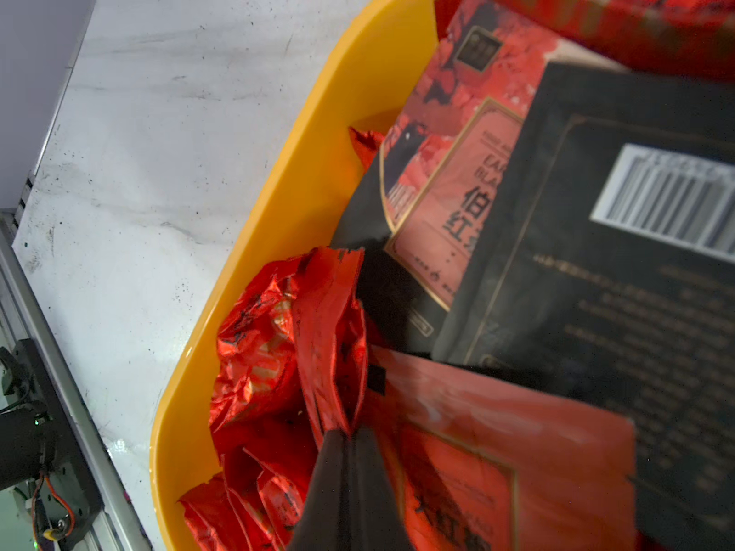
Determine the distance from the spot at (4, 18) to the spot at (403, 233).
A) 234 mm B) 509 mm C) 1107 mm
B
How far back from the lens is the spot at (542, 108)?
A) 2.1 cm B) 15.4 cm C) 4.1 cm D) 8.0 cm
D
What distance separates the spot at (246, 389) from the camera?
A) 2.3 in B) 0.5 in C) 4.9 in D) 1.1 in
C
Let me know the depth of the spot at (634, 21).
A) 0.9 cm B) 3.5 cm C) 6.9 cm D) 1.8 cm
C
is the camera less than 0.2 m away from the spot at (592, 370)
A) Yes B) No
A
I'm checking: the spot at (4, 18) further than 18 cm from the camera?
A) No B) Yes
B
